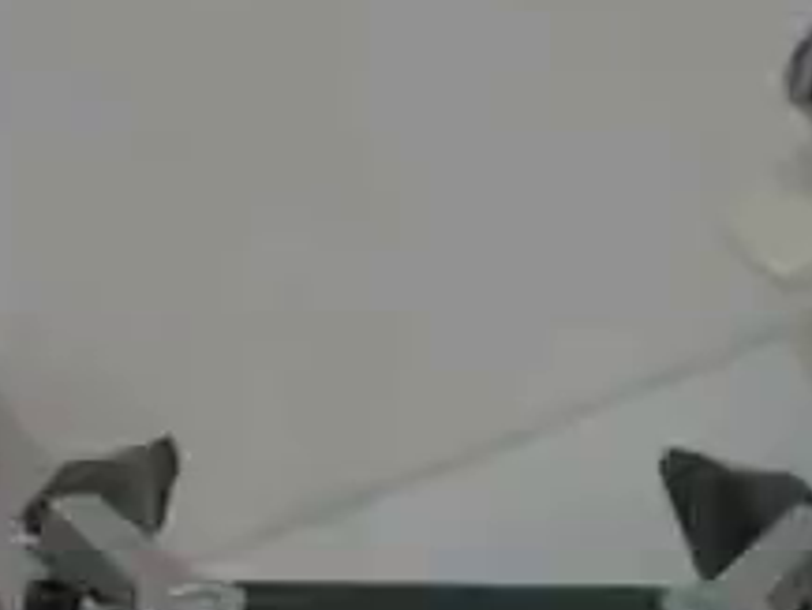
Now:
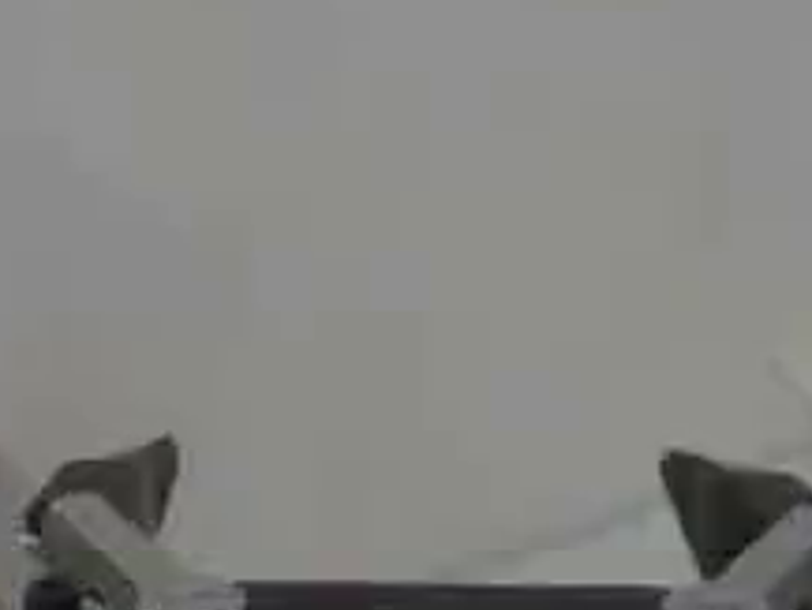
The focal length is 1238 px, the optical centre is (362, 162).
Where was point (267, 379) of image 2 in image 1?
[235, 285]
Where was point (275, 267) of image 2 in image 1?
[237, 173]
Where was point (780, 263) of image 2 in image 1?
[734, 148]
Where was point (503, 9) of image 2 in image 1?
out of view
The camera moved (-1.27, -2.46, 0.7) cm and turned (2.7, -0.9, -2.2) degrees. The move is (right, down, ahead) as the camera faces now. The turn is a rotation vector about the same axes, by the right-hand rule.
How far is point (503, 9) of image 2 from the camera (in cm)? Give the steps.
In image 1: out of view, so can't triangulate
Depth ≈ 70.5 cm
